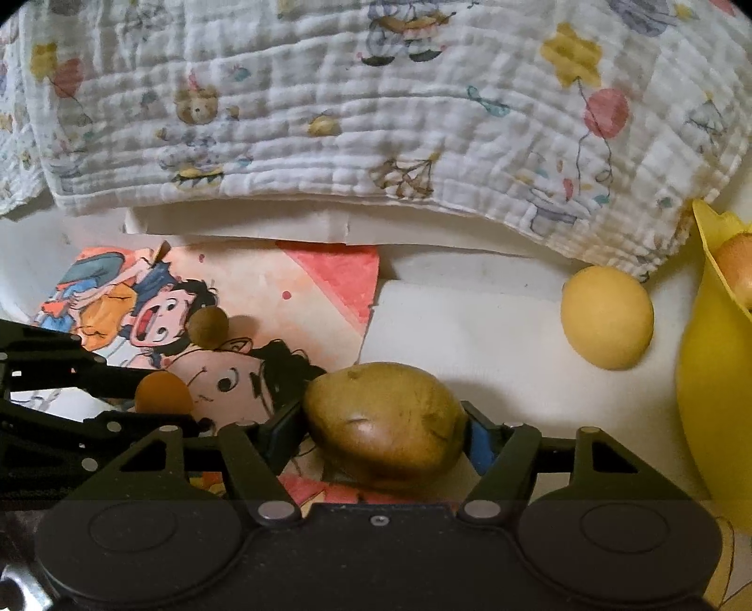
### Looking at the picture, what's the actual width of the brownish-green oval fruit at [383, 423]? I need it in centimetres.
5.4 cm

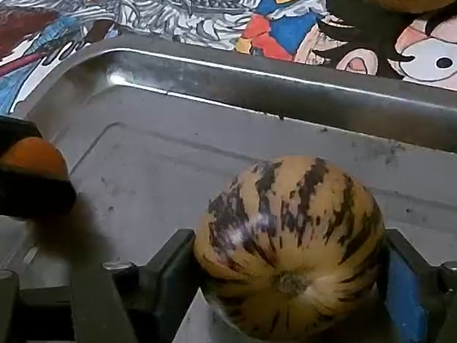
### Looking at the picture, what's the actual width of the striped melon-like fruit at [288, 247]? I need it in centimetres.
4.8 cm

